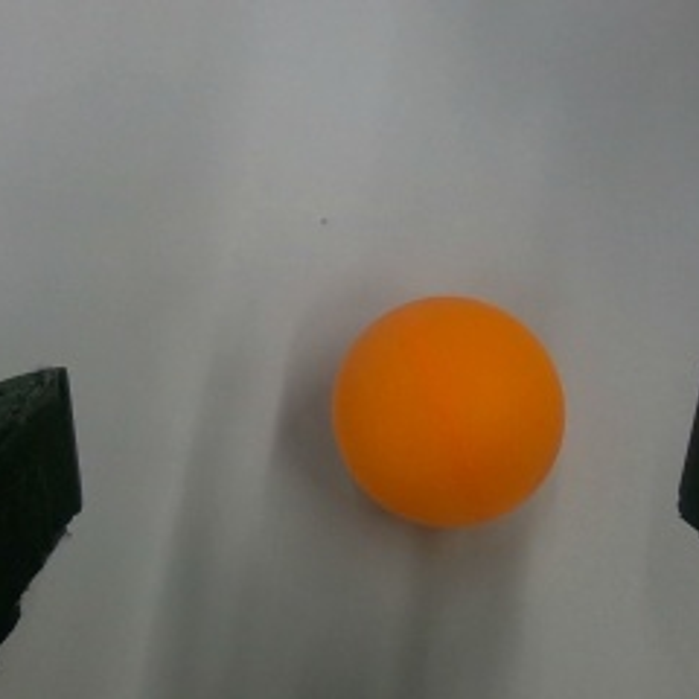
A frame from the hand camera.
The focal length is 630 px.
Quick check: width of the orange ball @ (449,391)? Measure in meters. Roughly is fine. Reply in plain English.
From the image, the width of the orange ball @ (449,391) is estimated at 0.04 meters.
